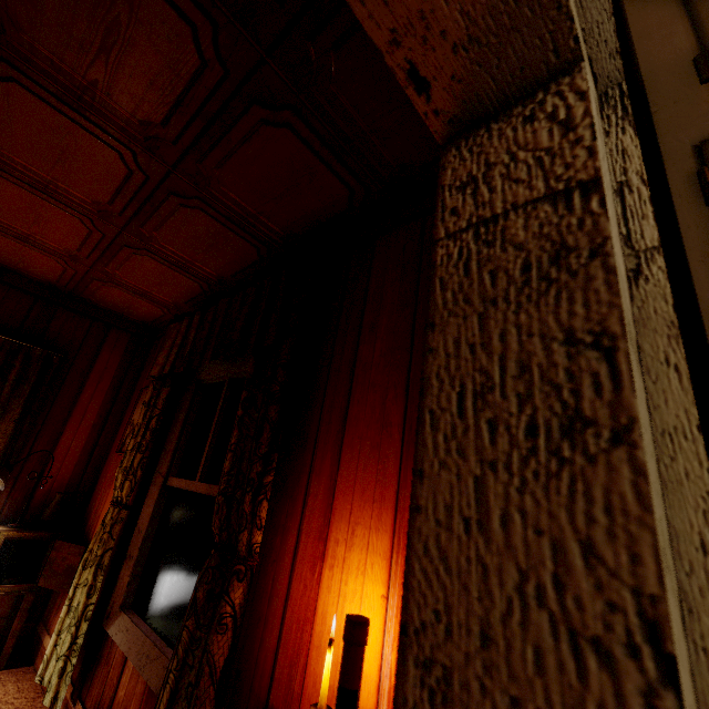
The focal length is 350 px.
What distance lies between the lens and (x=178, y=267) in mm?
2691

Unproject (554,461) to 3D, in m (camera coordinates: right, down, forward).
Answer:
(0.19, 0.10, 0.33)

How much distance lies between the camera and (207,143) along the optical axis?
1650 mm

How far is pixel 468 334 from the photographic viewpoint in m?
0.45

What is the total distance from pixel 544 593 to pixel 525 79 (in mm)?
660

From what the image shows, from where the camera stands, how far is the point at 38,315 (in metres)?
3.29

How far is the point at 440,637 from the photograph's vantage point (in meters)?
0.34

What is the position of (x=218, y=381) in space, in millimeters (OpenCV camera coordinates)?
(-968, 194, 2529)

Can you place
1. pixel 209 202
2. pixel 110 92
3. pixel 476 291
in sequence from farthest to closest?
pixel 209 202
pixel 110 92
pixel 476 291

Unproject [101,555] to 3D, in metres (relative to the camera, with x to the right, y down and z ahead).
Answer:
(-1.60, 1.27, 2.24)

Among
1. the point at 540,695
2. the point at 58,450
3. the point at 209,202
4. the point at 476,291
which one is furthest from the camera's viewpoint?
the point at 58,450

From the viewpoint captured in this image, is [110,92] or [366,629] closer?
[366,629]

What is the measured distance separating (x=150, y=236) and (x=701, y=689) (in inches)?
113

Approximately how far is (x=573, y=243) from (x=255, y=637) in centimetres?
168

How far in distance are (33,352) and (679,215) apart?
4225 millimetres

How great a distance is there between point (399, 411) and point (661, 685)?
109 cm

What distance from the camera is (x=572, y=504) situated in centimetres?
31

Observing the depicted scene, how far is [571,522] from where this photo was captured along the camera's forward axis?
308 mm

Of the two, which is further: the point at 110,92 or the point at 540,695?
the point at 110,92

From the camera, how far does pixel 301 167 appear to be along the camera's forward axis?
1.70 metres

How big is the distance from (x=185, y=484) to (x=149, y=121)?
1965 millimetres

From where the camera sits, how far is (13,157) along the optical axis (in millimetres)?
1919
